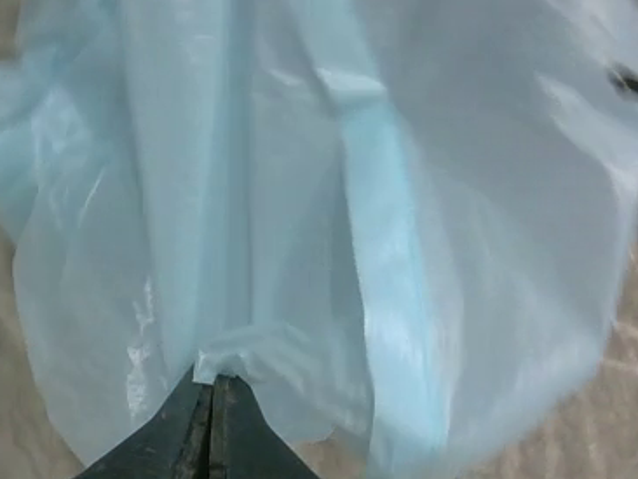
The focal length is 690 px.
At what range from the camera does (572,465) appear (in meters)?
0.346

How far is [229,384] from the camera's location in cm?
12.6

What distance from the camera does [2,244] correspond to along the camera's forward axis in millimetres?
239

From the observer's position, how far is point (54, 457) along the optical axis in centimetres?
23.6

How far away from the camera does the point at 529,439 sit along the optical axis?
336 millimetres

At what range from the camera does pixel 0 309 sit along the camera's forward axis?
23.5 centimetres

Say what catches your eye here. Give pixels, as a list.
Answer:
- bag [332,141]

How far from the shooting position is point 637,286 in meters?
0.383

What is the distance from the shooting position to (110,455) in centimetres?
8.9
